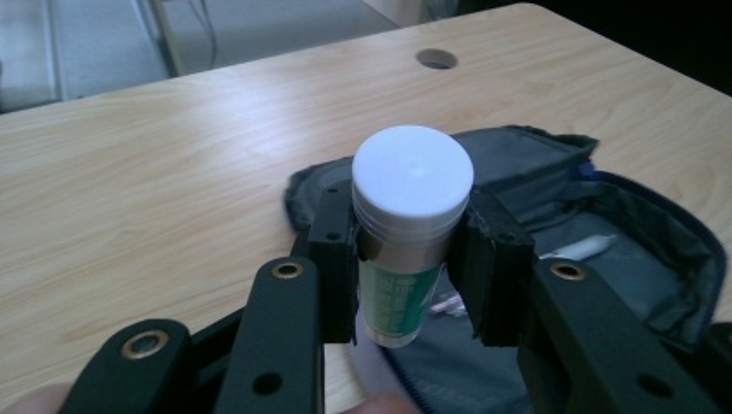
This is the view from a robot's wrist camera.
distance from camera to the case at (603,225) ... 10.5 in
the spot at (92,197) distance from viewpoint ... 10.6 in
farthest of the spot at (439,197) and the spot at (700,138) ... the spot at (700,138)
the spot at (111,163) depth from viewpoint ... 11.6 in
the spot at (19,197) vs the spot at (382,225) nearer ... the spot at (382,225)
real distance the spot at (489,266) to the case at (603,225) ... 9.3 in
